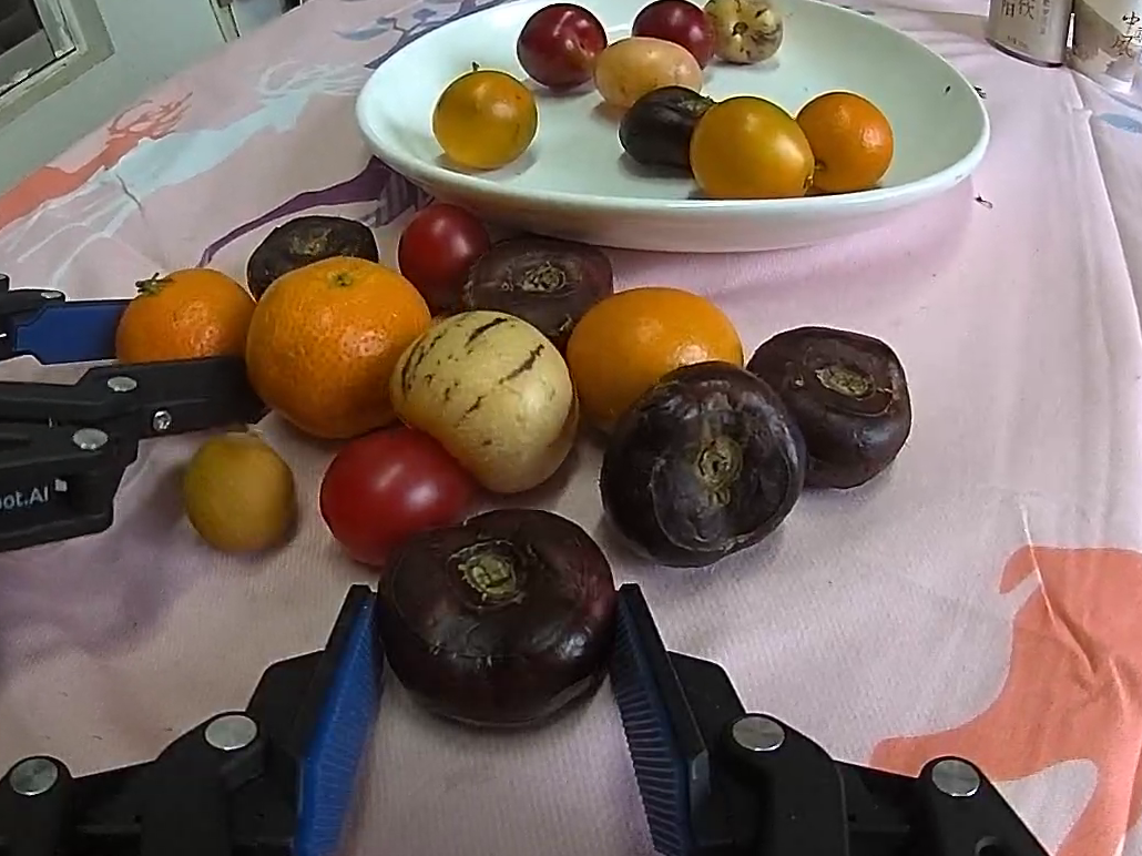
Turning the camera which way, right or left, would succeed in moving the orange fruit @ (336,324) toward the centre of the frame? left
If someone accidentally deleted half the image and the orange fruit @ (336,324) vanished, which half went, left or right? left
